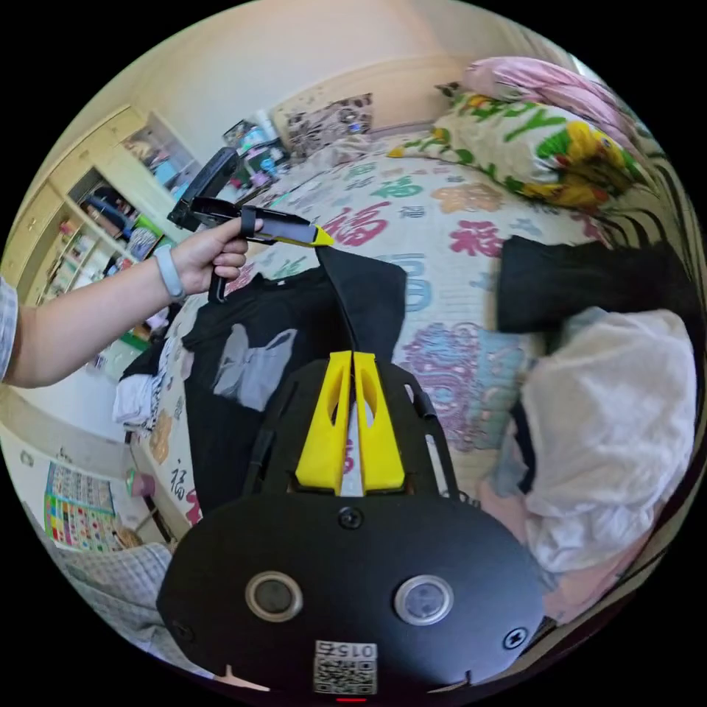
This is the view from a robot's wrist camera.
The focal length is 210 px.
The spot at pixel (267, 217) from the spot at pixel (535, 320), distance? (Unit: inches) 13.0
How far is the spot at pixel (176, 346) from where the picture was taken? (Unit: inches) 23.6
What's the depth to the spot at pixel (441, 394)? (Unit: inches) 8.9
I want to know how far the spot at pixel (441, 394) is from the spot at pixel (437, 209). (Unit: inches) 15.8
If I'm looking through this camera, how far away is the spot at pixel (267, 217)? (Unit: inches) 7.6
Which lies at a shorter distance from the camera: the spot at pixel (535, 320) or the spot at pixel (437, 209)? spot at pixel (535, 320)
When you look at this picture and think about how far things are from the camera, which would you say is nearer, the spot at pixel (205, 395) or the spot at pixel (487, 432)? spot at pixel (487, 432)
